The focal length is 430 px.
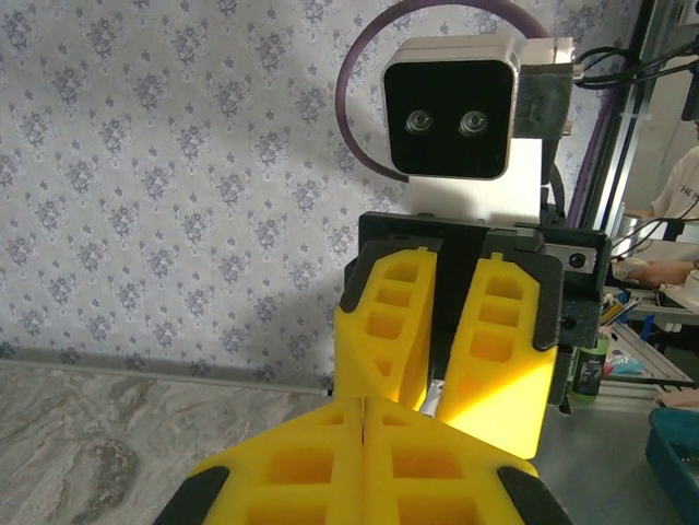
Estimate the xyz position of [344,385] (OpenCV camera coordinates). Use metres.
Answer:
(-0.003, 0.034, 0.119)

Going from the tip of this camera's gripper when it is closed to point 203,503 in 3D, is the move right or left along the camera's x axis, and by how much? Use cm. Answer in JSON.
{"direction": "left", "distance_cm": 2.1}

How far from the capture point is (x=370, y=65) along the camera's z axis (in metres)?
0.58

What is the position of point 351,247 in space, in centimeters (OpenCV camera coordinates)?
(-0.6, -2.4, 67.3)

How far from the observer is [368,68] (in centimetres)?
58.4

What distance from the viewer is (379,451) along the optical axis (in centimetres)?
6.8

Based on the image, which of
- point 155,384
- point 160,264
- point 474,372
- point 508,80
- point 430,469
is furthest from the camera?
point 160,264

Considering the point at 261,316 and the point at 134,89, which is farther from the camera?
the point at 261,316

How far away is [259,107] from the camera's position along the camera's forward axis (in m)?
0.61

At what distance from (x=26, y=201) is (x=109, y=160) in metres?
0.16

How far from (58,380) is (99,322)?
11.9 centimetres

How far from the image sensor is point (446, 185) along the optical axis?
6.97 inches

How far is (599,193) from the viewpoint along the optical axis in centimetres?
59.7

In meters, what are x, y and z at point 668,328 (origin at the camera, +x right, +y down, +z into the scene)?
(0.767, 0.160, 1.034)

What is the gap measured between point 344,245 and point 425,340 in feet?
1.75

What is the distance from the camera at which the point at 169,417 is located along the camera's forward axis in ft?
1.93

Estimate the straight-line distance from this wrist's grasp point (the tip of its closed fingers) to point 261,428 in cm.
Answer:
54.2

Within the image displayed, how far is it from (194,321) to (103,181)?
0.858 feet

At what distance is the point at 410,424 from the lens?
0.08 metres

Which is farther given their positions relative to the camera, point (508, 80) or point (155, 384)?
point (155, 384)

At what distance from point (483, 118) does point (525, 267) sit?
0.163ft

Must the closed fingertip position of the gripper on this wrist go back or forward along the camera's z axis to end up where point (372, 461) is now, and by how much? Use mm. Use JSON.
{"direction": "back", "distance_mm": 27}

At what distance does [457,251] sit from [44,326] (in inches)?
32.39

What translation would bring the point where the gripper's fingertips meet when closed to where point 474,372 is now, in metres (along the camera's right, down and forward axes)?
(0.028, -0.008, 0.013)

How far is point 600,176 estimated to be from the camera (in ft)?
1.95

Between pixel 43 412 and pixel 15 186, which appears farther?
pixel 15 186

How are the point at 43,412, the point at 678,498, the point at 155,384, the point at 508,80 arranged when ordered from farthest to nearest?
the point at 155,384
the point at 43,412
the point at 678,498
the point at 508,80
